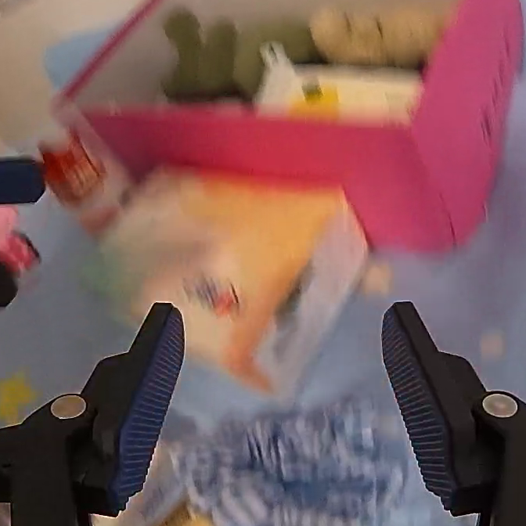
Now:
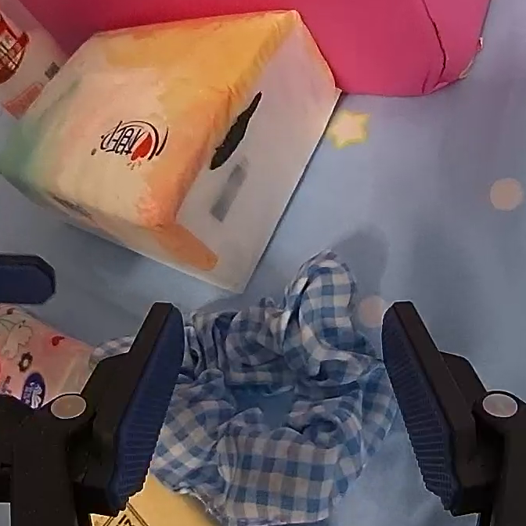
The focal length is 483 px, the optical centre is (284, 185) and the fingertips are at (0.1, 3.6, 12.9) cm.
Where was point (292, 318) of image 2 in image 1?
[329, 432]
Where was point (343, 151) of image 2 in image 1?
[370, 301]
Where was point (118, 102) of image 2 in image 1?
[196, 253]
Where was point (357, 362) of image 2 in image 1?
[374, 468]
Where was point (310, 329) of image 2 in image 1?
[345, 444]
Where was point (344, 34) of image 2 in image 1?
[376, 203]
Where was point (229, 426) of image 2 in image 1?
[282, 507]
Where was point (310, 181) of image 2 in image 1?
[343, 321]
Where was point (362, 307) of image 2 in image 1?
[382, 429]
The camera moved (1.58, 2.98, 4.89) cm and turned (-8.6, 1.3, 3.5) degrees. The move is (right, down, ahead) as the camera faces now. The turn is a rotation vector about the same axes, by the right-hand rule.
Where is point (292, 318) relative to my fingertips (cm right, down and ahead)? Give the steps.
In image 1: (329, 432)
Lens distortion: too large to triangulate
Depth by eye ≈ 12.1 cm
Right of the camera = (x − centre x) × depth / focal length = (292 − 284) × 12.1 / 483 = 0.2 cm
Down from the camera = (y − centre y) × depth / focal length = (318 − 185) × 12.1 / 483 = 3.3 cm
From the fingertips = (right, down, depth) − fingertips = (0.2, 3.3, 12.1) − (0.1, 3.6, 12.9) = (0.1, -0.3, -0.8) cm
Between the fingers? yes
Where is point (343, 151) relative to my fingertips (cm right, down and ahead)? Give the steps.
In image 1: (370, 301)
Lens distortion: small
Corrected for the turn = (370, 301) rotated by (8.6, -1.3, -3.5) degrees = (361, 221)
Disparity in y = 221 − 151 = 70 px
Pixels from centre = 221 − 185 = 36 px
Depth = (focal length × move down − pixels from centre × move ahead) / disparity = (483 × 2.98 − 36 × 4.89) / 70 = (1439.34 − 176.04) / 70 = 1263.3 / 70 = 18.0 cm
Right of the camera = (x − centre x) × depth / focal length = (343 − 284) × 18.0 / 483 = 2.2 cm
Down from the camera = (y − centre y) × depth / focal length = (151 − 185) × 18.0 / 483 = -1.3 cm
From the fingertips = (right, down, depth) − fingertips = (2.2, -1.3, 18.0) − (0.1, 3.6, 12.9) = (2.1, -4.9, 5.1) cm
Between the fingers? no
